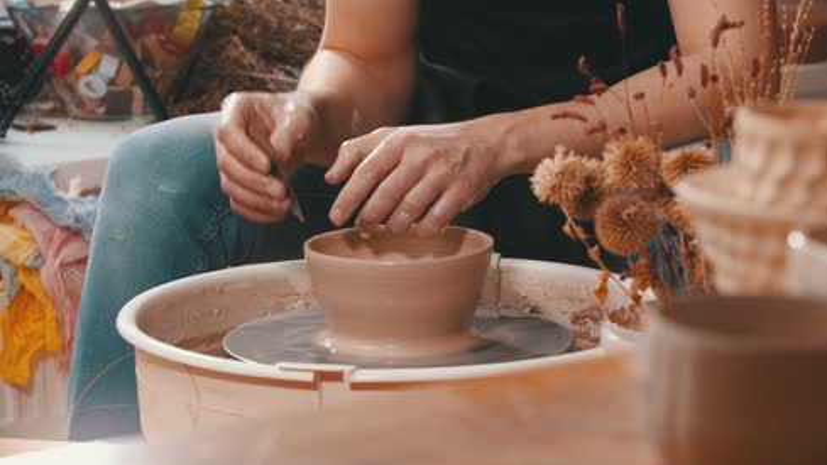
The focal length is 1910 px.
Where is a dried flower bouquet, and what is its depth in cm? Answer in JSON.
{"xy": [651, 168], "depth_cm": 146.2}
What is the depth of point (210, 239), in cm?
203.5
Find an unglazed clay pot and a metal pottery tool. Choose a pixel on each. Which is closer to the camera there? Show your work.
Unglazed clay pot: pixel (772, 391), depth ≈ 101.7 cm
Metal pottery tool: pixel (278, 169), depth ≈ 185.8 cm
Compare the depths: 101.7 < 185.8
Closer to the camera: unglazed clay pot
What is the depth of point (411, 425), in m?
1.099
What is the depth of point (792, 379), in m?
1.015
